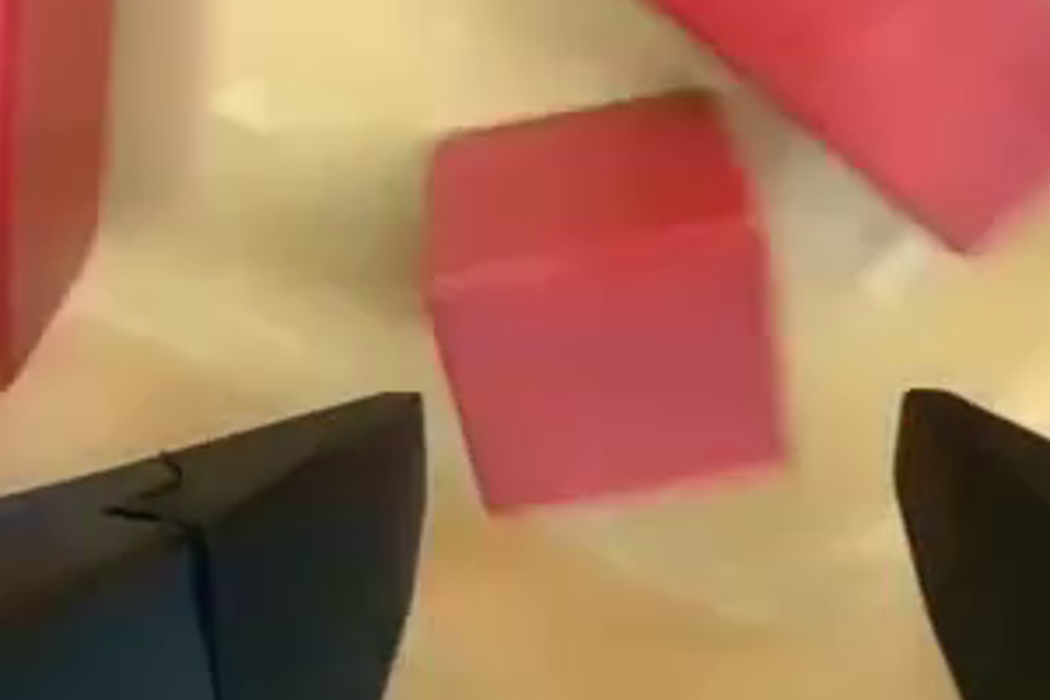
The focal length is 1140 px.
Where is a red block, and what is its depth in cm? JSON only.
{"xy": [596, 243], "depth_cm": 10.0}
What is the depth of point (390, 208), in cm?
12.6
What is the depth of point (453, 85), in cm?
11.9
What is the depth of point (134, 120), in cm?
11.8
